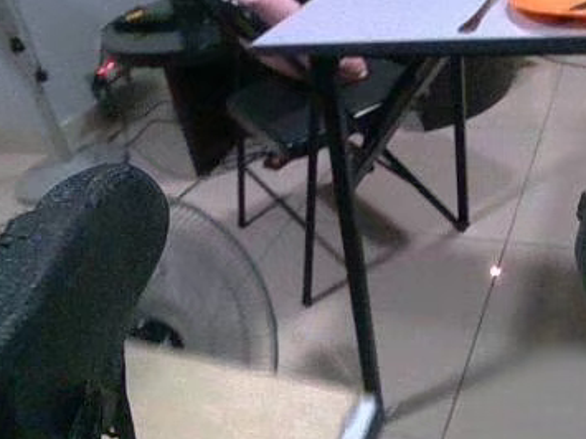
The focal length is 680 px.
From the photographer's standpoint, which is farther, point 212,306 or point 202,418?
point 212,306

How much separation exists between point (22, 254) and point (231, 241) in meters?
0.960

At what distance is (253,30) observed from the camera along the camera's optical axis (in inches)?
45.15

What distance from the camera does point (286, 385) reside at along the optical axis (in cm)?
34.7

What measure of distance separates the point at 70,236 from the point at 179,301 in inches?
33.83

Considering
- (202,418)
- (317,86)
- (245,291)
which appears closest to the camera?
(202,418)

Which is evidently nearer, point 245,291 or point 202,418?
point 202,418

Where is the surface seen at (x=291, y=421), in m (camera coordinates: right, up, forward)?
(-0.001, -0.095, 0.329)

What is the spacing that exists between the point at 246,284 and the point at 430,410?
36.7 cm

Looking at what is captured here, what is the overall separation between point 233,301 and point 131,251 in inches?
36.67

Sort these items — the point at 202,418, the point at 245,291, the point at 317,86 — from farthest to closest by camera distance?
the point at 245,291, the point at 317,86, the point at 202,418

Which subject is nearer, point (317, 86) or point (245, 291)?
point (317, 86)

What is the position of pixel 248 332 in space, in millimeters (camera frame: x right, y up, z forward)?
(-66, -167, 1028)

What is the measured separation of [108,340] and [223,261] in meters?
0.930

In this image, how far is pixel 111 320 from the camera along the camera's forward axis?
84 mm

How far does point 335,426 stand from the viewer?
0.320 m

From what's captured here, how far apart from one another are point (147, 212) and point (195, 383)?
11.13 inches

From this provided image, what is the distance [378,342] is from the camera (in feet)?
4.113

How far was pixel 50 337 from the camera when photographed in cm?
6.8

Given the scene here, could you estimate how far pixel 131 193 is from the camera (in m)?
0.091

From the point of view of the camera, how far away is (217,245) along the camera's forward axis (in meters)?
1.004

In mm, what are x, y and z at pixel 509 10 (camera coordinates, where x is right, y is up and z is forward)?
(232, 223, 699)

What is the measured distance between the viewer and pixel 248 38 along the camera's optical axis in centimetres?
118.1
